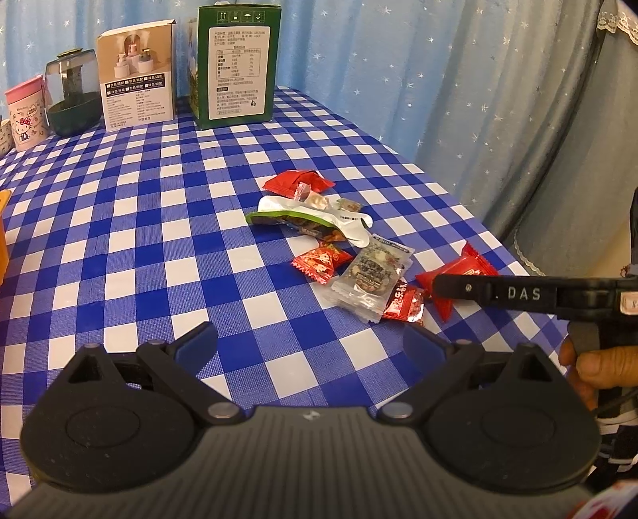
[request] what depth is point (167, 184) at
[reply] 30.7 centimeters.
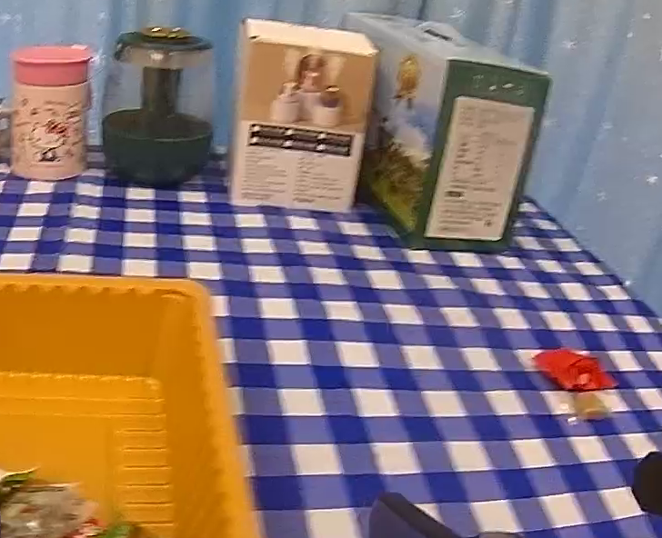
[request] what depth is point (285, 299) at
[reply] 56.6 centimeters.
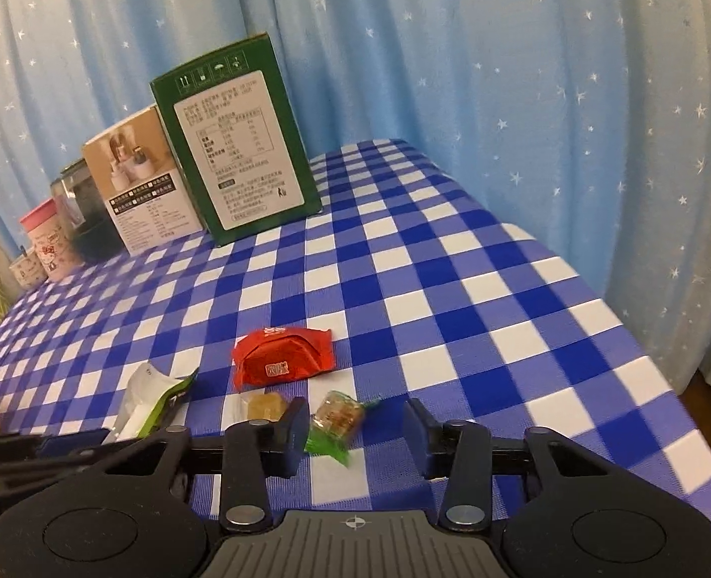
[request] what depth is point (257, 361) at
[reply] 21.1 centimeters.
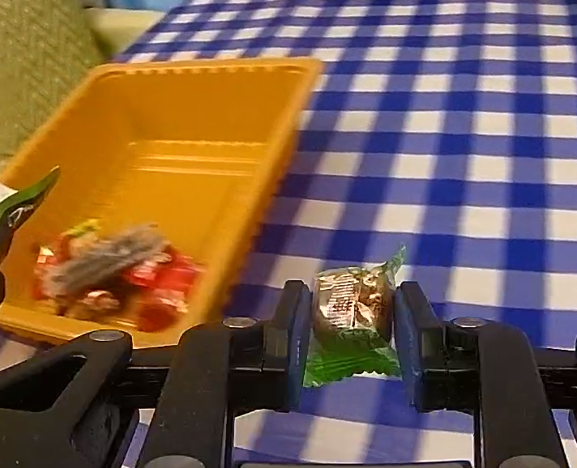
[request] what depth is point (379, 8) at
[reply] 63.8 centimeters.
